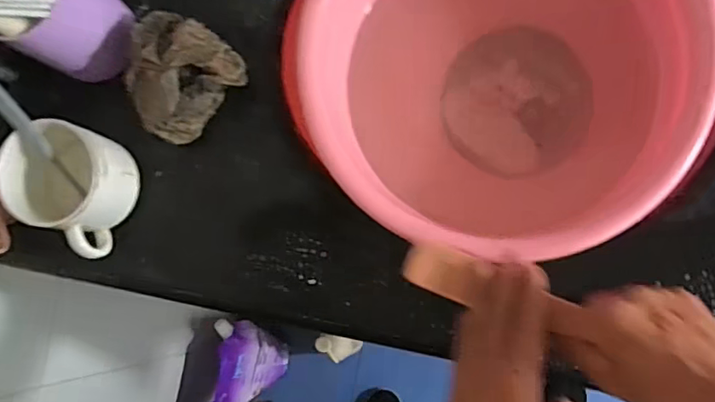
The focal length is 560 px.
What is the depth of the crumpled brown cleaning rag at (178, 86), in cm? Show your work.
Opposite edges: (134, 25), (222, 103)
Real size ≈ 10.1 cm
Size in the image = √((222 − 134)² + (103 − 25)²) = 118 px
Depth = focal length × real size ÷ size in the image = 560 × 10.1 ÷ 118 = 47.9 cm
